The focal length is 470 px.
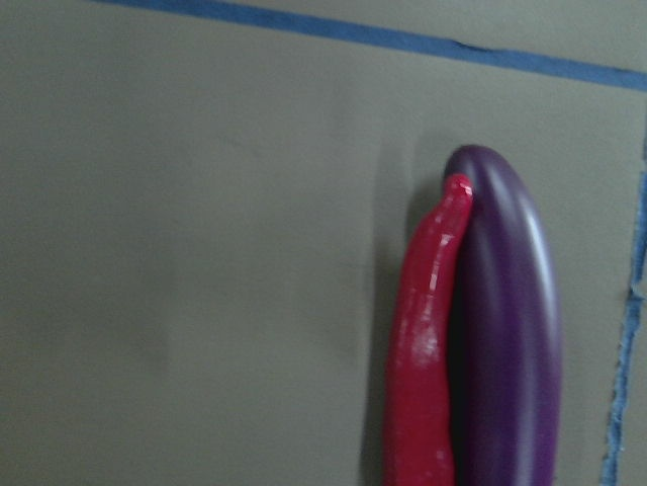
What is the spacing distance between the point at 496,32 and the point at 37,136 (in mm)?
228

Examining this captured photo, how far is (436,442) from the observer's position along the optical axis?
20.2cm

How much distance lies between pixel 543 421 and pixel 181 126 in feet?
0.676

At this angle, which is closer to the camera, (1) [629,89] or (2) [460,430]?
(2) [460,430]

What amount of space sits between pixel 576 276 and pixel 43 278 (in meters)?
0.257

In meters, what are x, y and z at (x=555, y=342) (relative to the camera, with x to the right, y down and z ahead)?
(0.097, 0.041, 0.197)

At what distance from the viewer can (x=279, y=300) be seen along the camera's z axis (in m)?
0.224

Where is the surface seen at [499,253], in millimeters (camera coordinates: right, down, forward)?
(73, 3, 196)

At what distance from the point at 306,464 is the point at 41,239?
0.162 metres

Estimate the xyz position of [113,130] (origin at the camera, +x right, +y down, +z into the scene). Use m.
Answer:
(-0.099, -0.054, 0.221)

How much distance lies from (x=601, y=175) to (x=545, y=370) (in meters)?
0.109

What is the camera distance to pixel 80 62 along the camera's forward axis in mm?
221

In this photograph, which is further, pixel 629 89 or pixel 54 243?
pixel 629 89

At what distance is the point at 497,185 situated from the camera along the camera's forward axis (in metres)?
0.200

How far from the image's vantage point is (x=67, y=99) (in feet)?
0.723

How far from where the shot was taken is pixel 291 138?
22.6 cm

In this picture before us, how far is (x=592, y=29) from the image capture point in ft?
0.788

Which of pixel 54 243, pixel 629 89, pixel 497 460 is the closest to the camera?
pixel 497 460

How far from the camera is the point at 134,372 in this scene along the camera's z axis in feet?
0.713

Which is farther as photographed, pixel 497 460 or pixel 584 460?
pixel 584 460

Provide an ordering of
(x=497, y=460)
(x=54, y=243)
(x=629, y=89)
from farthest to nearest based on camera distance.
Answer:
(x=629, y=89) > (x=54, y=243) > (x=497, y=460)

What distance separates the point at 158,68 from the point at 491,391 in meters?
0.210

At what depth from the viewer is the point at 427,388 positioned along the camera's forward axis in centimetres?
20.2
